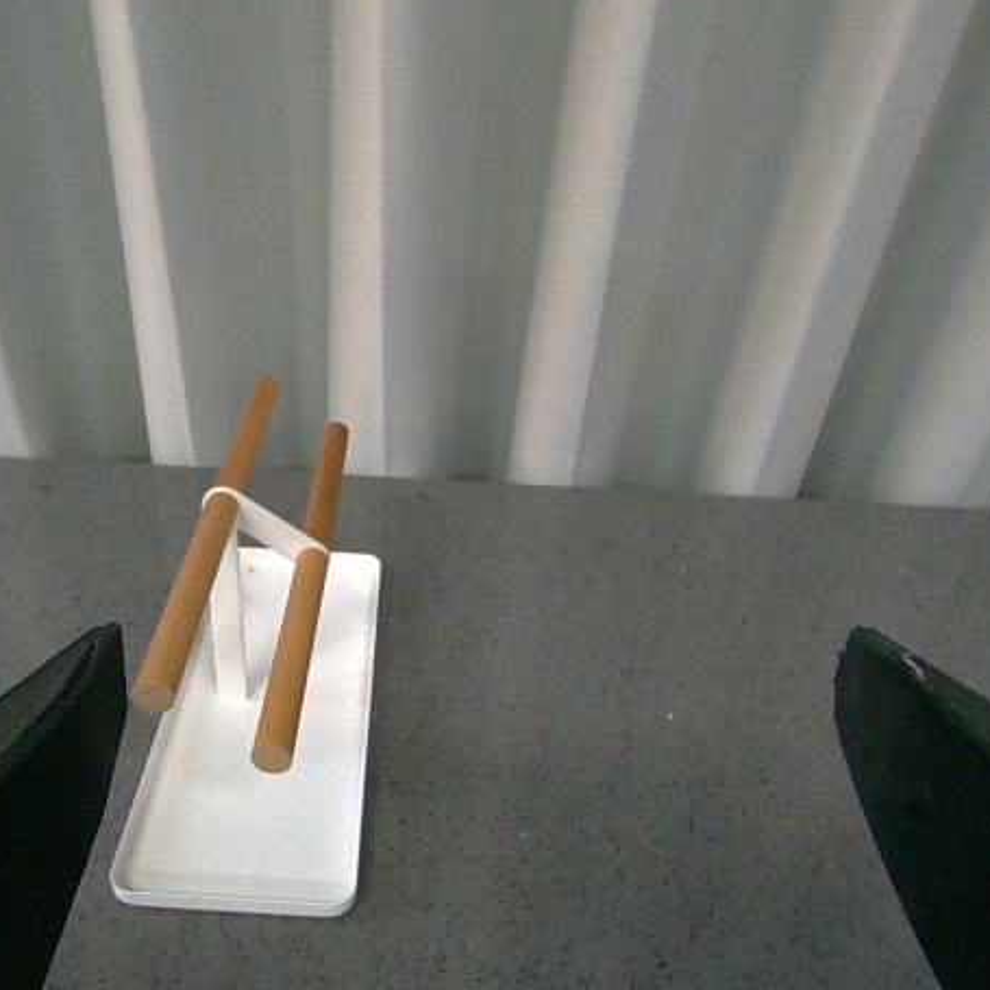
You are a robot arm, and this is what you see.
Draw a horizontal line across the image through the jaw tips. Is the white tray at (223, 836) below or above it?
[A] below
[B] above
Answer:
[A] below
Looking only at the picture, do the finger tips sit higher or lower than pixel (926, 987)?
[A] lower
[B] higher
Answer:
[B] higher
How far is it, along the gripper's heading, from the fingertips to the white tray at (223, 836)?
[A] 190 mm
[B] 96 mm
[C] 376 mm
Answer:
[A] 190 mm
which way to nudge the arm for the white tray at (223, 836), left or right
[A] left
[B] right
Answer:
[A] left
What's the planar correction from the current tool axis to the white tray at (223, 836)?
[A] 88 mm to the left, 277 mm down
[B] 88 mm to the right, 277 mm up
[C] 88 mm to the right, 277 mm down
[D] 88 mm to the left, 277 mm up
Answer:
[A] 88 mm to the left, 277 mm down
